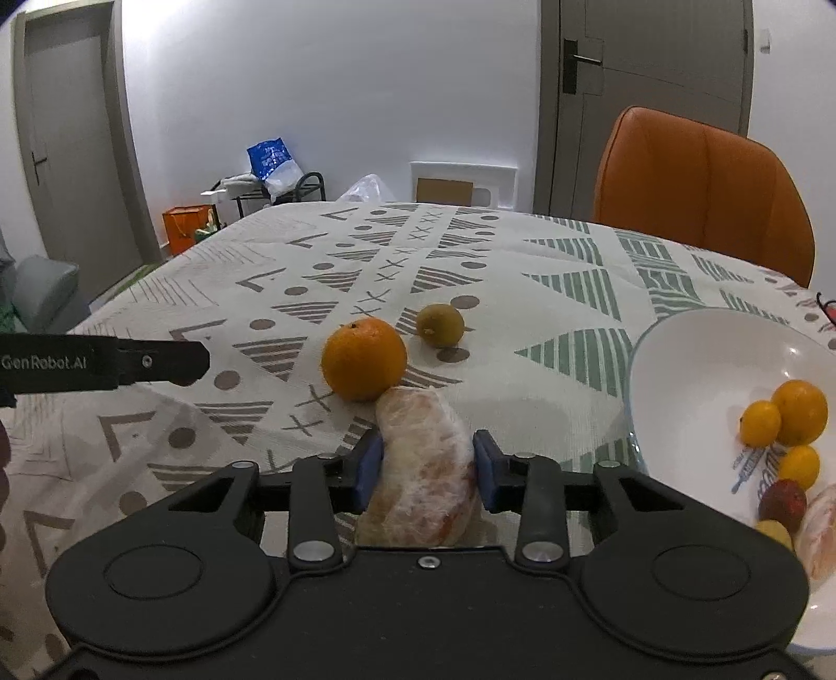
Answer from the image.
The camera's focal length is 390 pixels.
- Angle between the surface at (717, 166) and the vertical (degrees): 25
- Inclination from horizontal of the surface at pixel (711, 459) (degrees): 4
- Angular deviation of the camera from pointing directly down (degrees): 53
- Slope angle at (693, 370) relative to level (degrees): 41
